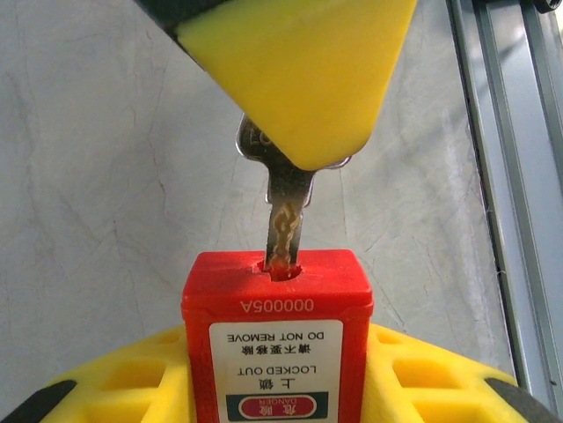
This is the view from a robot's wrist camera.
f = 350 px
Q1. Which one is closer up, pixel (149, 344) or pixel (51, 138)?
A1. Pixel (149, 344)

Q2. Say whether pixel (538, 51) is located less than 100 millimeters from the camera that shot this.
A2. No

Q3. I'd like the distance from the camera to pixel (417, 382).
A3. 72 millimeters

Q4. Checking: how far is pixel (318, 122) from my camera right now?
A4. 58 millimeters

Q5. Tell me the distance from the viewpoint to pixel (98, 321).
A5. 275 millimeters

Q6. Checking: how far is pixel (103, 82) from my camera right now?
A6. 306 millimeters

